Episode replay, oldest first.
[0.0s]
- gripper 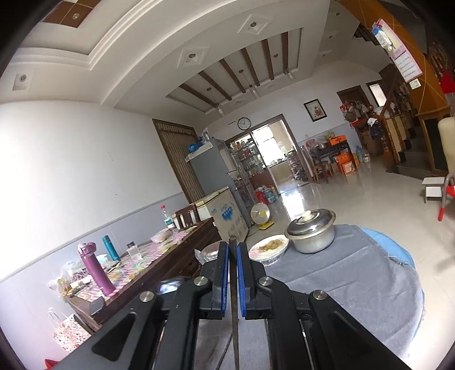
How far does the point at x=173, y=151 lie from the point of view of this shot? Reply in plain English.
About 9.9ft.
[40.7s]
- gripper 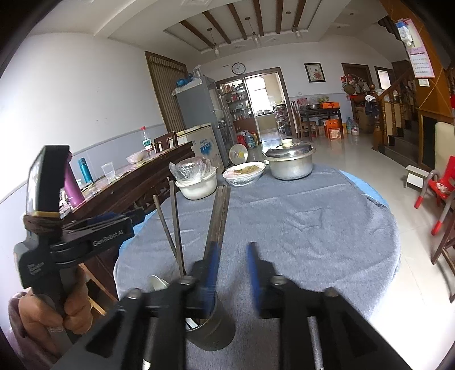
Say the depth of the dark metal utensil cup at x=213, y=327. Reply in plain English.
0.5ft, roughly.
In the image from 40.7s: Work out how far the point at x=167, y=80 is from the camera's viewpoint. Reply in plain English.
That's 8.3ft.
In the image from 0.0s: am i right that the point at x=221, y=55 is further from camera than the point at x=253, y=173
No
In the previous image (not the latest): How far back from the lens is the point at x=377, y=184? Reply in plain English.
Around 6.7ft.
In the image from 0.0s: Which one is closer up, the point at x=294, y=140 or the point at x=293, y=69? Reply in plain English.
The point at x=293, y=69 is nearer the lens.
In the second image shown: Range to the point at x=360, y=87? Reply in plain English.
The depth is 10.1ft.
